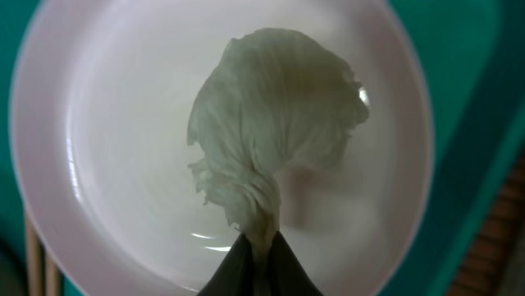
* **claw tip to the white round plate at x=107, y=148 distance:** 9.4 centimetres.
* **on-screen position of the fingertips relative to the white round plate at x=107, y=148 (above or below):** Below.
